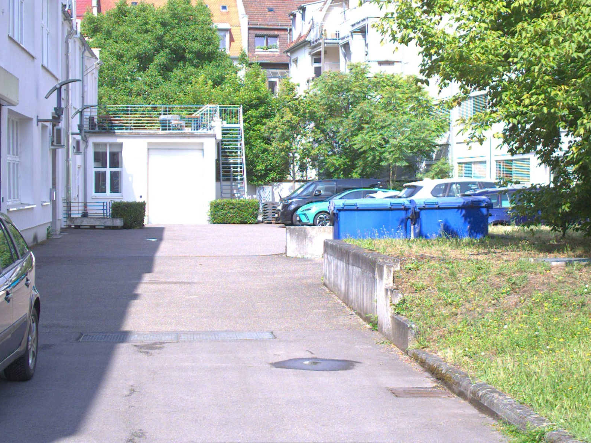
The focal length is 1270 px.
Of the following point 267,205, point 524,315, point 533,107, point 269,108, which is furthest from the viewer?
point 269,108

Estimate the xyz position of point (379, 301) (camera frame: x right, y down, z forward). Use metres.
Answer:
(0.97, 0.92, 14.73)

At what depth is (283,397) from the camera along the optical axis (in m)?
10.1

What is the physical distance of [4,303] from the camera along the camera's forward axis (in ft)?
28.5

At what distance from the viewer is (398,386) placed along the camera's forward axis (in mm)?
10921

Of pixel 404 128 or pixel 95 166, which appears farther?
pixel 404 128

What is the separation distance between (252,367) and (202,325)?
332 centimetres

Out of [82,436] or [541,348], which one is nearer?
[82,436]

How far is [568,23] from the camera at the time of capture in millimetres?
14616

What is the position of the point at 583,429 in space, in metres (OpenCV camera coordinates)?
(1.79, 1.29, 7.90)

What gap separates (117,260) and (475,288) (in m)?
13.8

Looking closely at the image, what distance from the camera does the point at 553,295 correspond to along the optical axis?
1298 centimetres

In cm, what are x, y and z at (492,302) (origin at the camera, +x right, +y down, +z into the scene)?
(206, 85, 1324)

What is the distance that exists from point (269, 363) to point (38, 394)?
9.18ft

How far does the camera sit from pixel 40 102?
98.1 ft

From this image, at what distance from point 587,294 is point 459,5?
12.1 ft

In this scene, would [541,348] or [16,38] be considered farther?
[16,38]

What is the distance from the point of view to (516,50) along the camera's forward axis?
14958mm

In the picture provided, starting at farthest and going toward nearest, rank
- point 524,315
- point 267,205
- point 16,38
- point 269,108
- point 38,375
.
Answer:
point 269,108, point 267,205, point 16,38, point 524,315, point 38,375

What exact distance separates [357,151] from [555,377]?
53.1 meters

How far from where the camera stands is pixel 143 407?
9.53 m

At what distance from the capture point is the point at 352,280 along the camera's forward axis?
1724 cm

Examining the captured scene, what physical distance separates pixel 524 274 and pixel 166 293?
6.58 m
